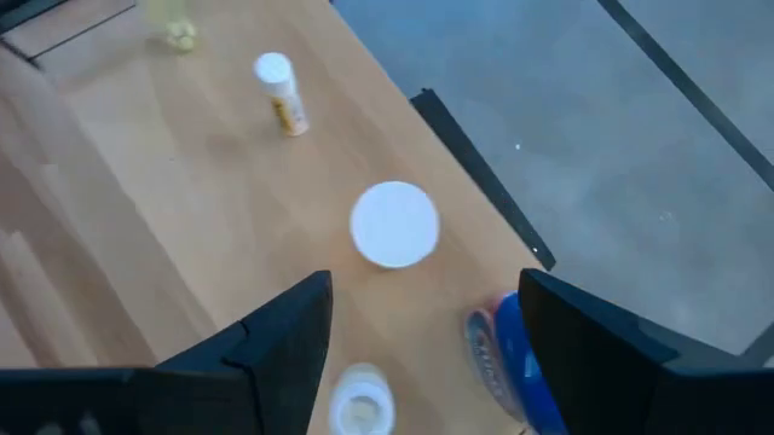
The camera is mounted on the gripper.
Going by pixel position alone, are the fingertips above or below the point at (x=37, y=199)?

Below.

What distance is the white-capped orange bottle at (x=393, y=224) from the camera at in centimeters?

20.3 centimeters.

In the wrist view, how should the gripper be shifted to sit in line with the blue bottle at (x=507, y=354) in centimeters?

4.2 centimeters right; 6.7 centimeters down.

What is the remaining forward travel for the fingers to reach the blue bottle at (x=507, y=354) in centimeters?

5.1 centimeters.

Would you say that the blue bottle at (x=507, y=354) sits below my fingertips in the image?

Yes.

